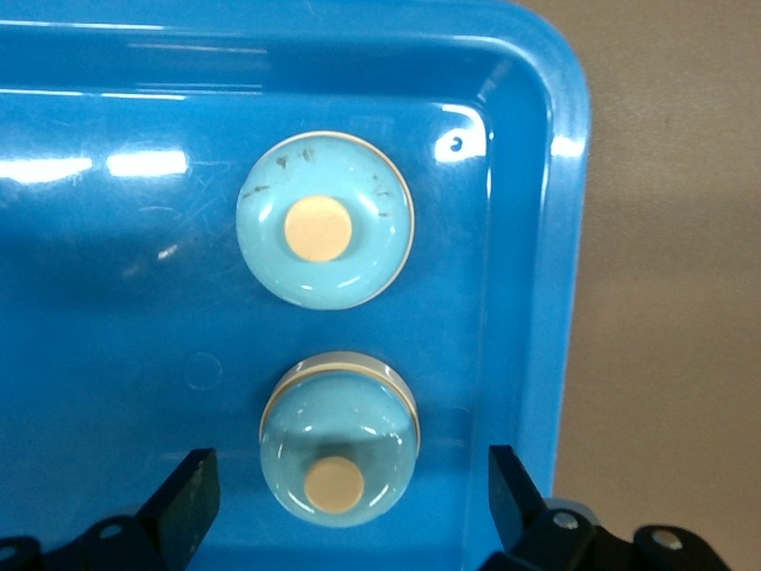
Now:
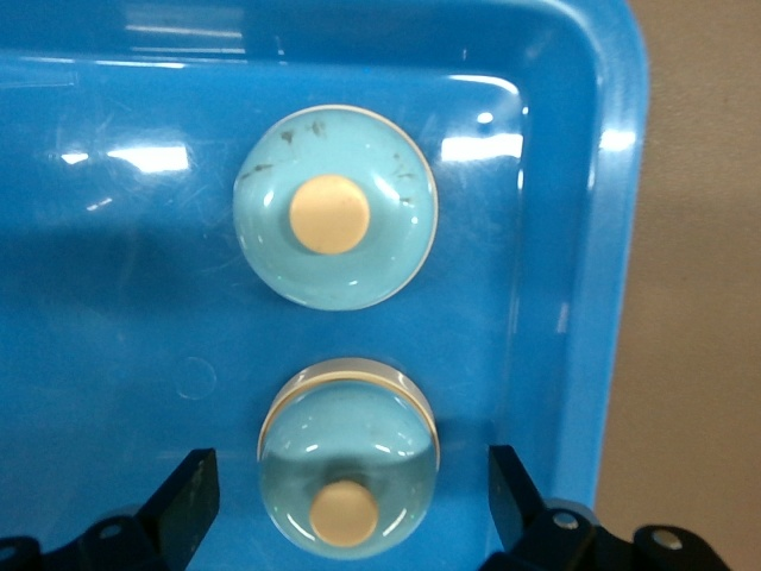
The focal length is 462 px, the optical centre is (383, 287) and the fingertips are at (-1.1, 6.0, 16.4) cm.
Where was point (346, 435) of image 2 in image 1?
[337, 418]
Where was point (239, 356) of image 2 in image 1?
[243, 350]
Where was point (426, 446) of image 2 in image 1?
[407, 428]
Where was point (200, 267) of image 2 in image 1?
[206, 272]
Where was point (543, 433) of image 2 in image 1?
[509, 416]
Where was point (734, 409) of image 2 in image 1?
[683, 394]
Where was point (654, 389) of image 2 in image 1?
[612, 378]
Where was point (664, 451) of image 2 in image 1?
[621, 433]
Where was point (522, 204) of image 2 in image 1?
[489, 214]
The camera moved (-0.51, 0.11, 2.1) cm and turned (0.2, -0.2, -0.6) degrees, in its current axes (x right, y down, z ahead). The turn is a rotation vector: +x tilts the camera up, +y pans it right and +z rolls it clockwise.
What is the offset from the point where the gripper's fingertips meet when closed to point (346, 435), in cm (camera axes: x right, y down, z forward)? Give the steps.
In image 1: (337, 418)
Lens distortion: small
Without the rotation = (337, 418) rotated by (-0.2, 0.2, 0.6) degrees = (337, 419)
Parallax in y = 419 - 435 = -16 px
Pixels from centre = 419 - 287 = 132 px
Depth = (focal length × move down - pixels from centre × move ahead) / parallax = (462 × 0.11 - 132 × 2.1) / (-16) = (50.82 - 277.2) / (-16) = -226.38 / (-16) = 14.1 cm
Right of the camera = (x - centre x) × depth / focal length = (346 - 383) × 14.1 / 462 = -1.1 cm
Down from the camera = (y - centre y) × depth / focal length = (435 - 287) × 14.1 / 462 = 4.5 cm
From the fingertips = (right, down, depth) - fingertips = (-1.1, 4.5, 14.1) - (-1.1, 6.0, 16.4) = (0.0, -1.5, -2.3) cm
Between the fingers? maybe
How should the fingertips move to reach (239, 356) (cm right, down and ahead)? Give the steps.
In image 1: (243, 350)
Lens distortion: small
Without the rotation = (243, 350) rotated by (-0.2, 0.2, 0.6) degrees = (244, 350)
Parallax in y = 350 - 356 = -6 px, too small to triangulate
Depth ≈ 16.5 cm
Right of the camera = (x - centre x) × depth / focal length = (239 - 383) × 16.5 / 462 = -5.1 cm
Down from the camera = (y - centre y) × depth / focal length = (356 - 287) × 16.5 / 462 = 2.5 cm
From the fingertips = (right, down, depth) - fingertips = (-5.1, 2.5, 16.5) - (-1.1, 6.0, 16.4) = (-4.0, -3.5, 0.1) cm
Between the fingers? no
